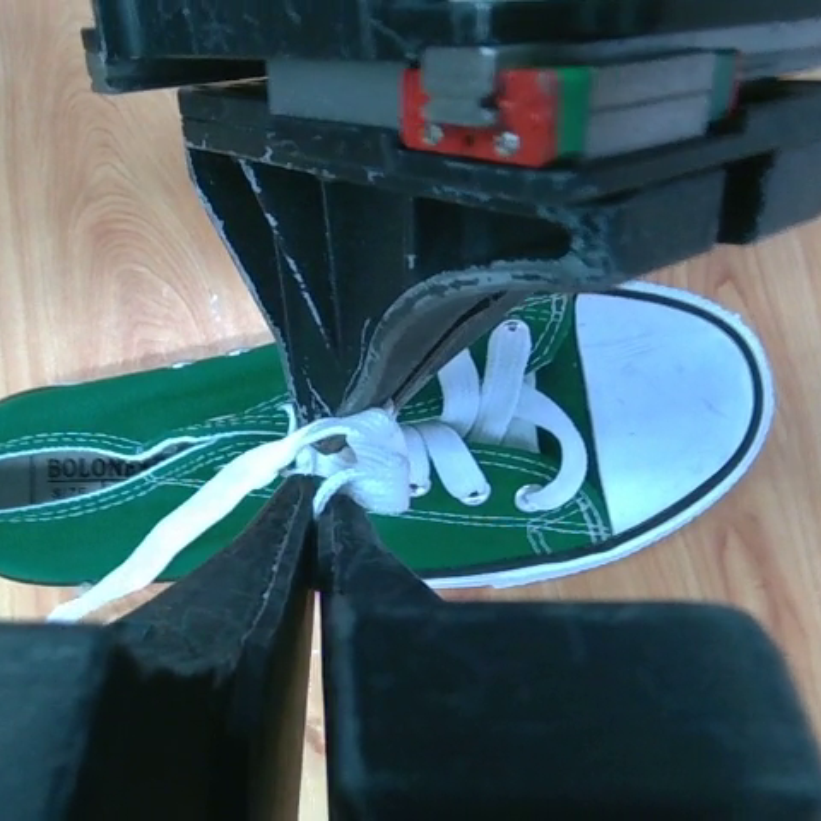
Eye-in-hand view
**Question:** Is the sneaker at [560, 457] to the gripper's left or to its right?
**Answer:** right

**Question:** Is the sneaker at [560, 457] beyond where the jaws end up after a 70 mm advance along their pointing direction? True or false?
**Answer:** false

